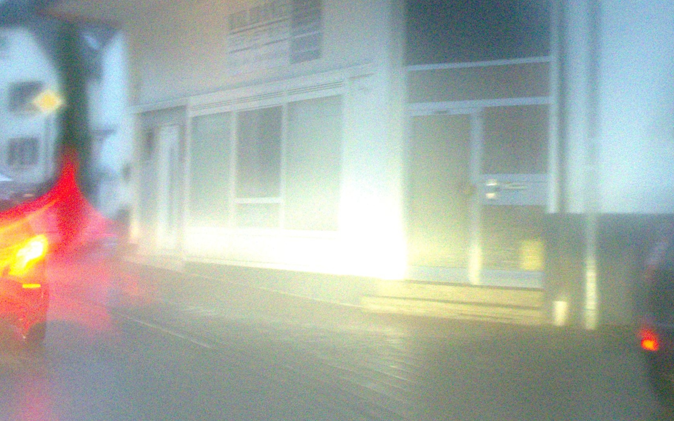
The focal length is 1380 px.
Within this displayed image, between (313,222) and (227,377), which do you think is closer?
(227,377)

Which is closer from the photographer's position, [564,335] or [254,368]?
[254,368]

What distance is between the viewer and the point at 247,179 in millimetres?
19377

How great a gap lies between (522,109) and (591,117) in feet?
4.93

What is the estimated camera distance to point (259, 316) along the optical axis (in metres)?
16.1

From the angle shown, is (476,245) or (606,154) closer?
(606,154)

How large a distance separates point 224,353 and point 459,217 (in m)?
4.10

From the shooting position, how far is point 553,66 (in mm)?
14576

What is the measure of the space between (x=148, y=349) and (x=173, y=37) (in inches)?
426

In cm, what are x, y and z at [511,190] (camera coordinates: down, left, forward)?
(-22, -188, 1491)

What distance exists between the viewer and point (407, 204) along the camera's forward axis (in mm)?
15757

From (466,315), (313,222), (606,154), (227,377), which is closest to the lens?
(227,377)

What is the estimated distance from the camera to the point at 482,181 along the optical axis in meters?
15.2

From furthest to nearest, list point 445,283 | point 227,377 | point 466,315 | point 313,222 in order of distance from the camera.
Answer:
point 313,222, point 445,283, point 466,315, point 227,377

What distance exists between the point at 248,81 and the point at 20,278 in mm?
8511

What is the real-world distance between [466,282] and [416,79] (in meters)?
2.39

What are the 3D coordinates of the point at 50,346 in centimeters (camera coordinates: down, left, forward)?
(117, 249, 1197)

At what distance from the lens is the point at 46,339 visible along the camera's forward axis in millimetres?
11951

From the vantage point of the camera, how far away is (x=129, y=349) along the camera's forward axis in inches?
494

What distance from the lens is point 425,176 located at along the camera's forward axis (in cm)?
1577

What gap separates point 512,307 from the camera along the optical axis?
46.7 ft

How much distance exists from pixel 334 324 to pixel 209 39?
7706 millimetres

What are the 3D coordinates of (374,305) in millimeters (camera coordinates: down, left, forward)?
(1080, -432, 15877)
